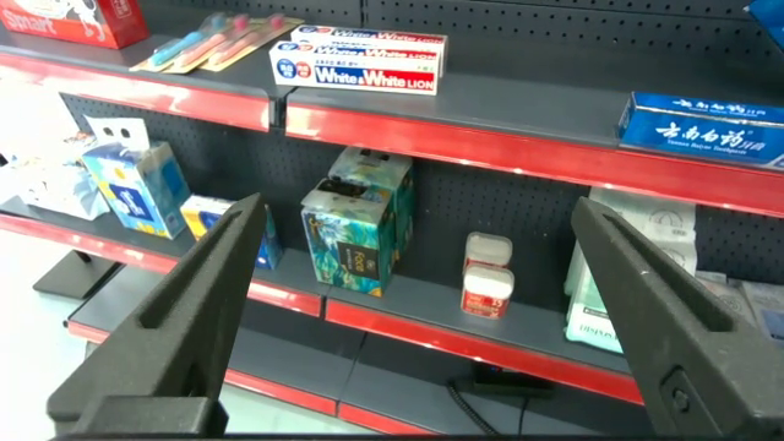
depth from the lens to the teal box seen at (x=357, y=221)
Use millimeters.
Around 619 millimeters
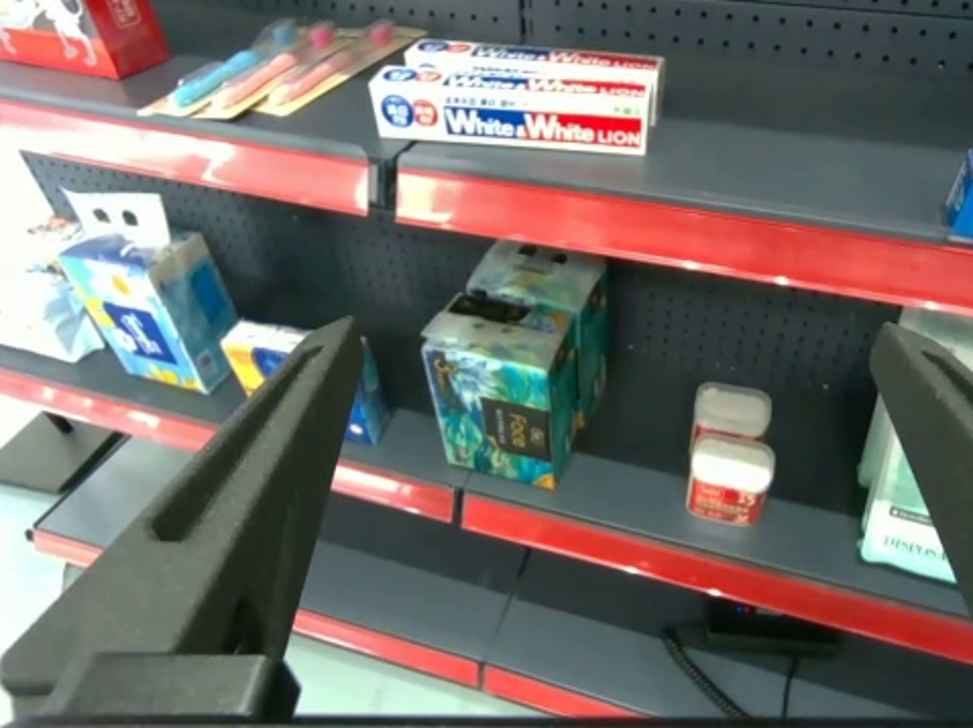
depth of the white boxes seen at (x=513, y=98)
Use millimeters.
Around 477 millimeters
